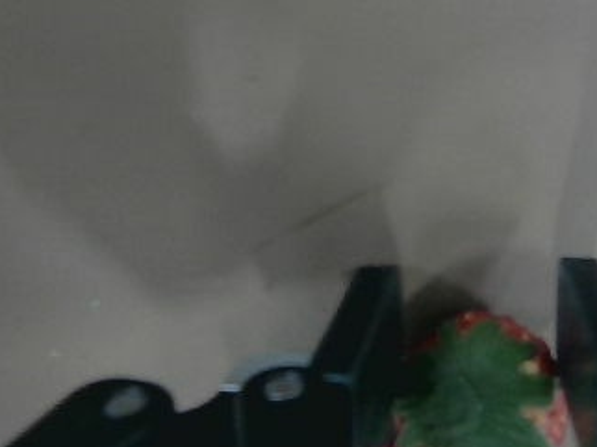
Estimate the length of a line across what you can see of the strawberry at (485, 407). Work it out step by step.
True size ~ 2.7 cm
Edges: (410, 386), (566, 431)
Size in the image = sqrt((566 - 410)**2 + (431 - 386)**2) = 162 px
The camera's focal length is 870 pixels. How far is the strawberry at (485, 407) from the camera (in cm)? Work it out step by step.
Depth = focal length * true size / size in the image = 870 * 2.7 / 162 = 14.5 cm
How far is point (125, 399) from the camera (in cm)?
10.6
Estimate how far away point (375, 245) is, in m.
0.144
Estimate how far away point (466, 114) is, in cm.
13.4
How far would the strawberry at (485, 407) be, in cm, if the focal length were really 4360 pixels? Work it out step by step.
Depth = focal length * true size / size in the image = 4360 * 2.7 / 162 = 72.7 cm
